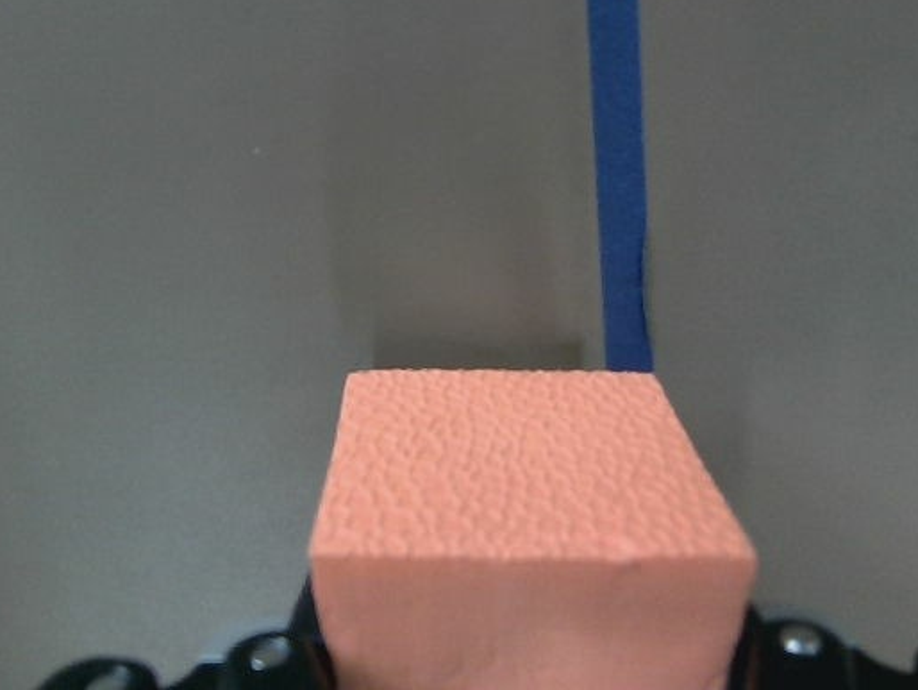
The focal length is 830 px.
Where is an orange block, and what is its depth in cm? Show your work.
Location: (525, 530)
Endpoints: (315, 530), (742, 530)
Span in pixels = 742 - 315 = 427 px
Actual span ≈ 6.0 cm
Distance from the camera = focal length · actual span / span in pixels = 830 · 6.0 / 427 = 11.7 cm
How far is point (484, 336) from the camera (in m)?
0.17
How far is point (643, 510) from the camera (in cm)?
11.6
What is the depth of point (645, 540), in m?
0.11
